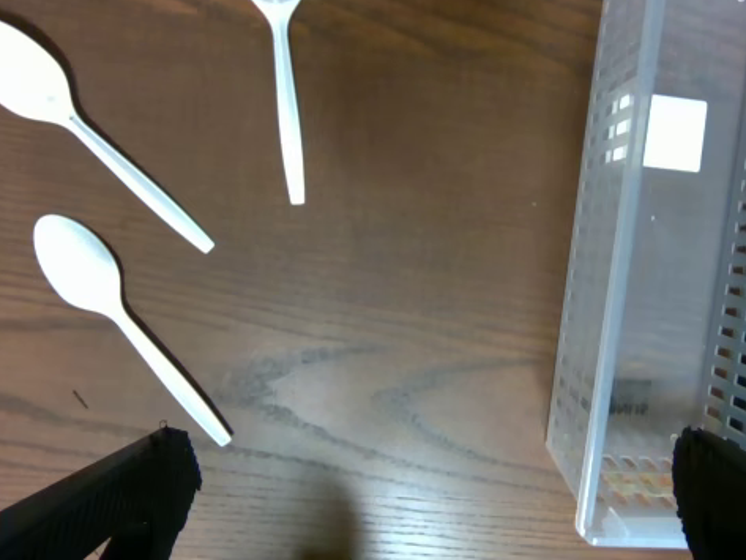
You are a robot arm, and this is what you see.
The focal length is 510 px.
If the photo were rotated a quarter turn clockwise, would the slim white handle at 131,175 end up nearer the bottom or top? Return JSON.
Answer:
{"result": "top"}
If someone wants to set a spoon beside the slim white handle at 131,175 on the same side as the gripper, which side, left or right, in the camera's view should they use? Return JSON.
Answer:
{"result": "right"}
